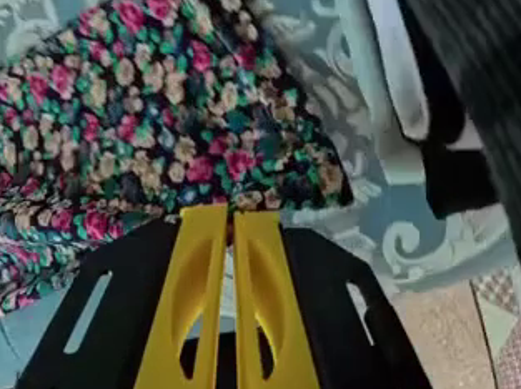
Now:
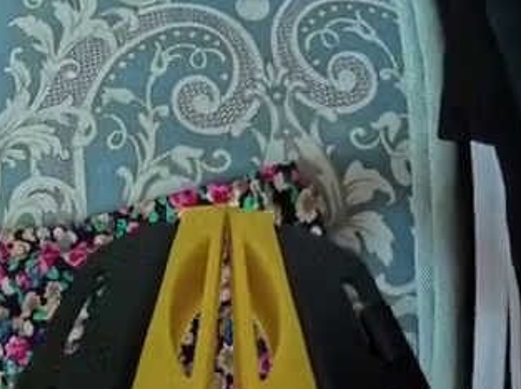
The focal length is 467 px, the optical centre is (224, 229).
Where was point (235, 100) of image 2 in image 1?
out of view
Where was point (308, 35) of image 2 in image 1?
out of view
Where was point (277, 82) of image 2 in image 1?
out of view
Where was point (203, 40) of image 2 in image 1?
out of view
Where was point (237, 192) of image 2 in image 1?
out of view
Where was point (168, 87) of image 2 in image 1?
out of view
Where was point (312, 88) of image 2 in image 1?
out of view
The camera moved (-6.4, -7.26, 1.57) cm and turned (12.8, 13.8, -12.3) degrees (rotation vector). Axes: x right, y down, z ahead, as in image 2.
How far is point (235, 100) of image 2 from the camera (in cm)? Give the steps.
Match in image 1: out of view, so can't triangulate
Estimated depth ≈ 22.2 cm
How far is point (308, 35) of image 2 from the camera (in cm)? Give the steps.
Match in image 1: out of view, so can't triangulate
Estimated depth ≈ 22.3 cm
